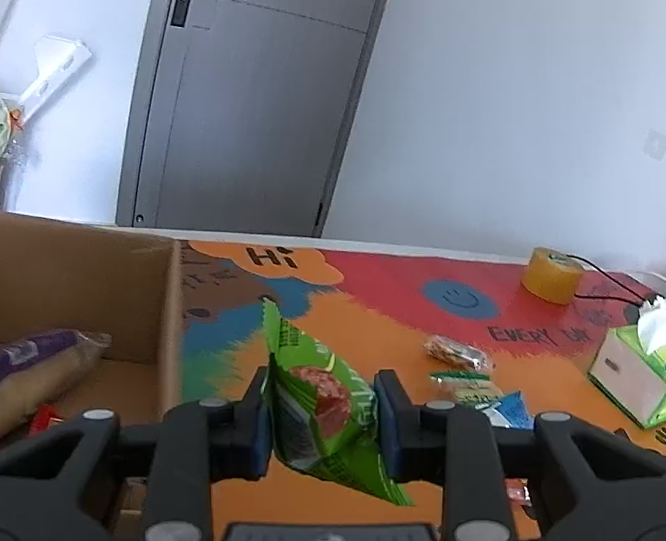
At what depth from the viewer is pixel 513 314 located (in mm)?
590

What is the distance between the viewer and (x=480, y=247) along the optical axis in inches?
53.50

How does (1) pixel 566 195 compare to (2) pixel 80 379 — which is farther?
(1) pixel 566 195

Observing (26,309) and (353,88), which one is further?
(353,88)

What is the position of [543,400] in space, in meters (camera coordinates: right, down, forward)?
(0.189, 0.118, 0.438)

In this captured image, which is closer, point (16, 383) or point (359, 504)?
point (16, 383)

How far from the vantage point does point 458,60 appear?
1458mm

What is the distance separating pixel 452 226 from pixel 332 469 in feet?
4.578

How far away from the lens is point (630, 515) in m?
0.057

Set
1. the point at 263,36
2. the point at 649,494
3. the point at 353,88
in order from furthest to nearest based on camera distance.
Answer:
the point at 353,88 → the point at 263,36 → the point at 649,494

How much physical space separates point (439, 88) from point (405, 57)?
25.3 centimetres

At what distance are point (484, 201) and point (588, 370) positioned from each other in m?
0.904

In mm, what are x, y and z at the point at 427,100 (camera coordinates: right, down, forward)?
(300, -538, 1596)

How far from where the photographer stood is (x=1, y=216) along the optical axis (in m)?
0.271

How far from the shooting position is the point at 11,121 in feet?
4.284

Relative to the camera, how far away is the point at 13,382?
9.13 inches

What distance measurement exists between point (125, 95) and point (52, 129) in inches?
11.30

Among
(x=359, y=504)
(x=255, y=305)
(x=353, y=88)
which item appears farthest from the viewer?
(x=353, y=88)

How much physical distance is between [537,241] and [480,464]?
1.192 m

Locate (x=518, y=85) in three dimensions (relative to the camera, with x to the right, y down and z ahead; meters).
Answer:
(0.478, -0.472, 1.238)

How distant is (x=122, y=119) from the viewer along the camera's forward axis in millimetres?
1696

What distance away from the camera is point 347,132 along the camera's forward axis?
2.060 metres

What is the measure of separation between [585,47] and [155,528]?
4.143 feet
